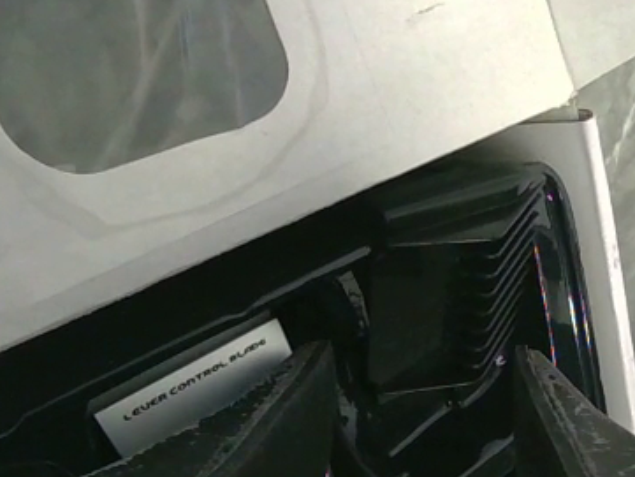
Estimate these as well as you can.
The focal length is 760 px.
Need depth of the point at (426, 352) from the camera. 0.160 m
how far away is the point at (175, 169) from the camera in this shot 0.116 m
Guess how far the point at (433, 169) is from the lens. 0.157 m
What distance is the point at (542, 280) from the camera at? 0.176 m
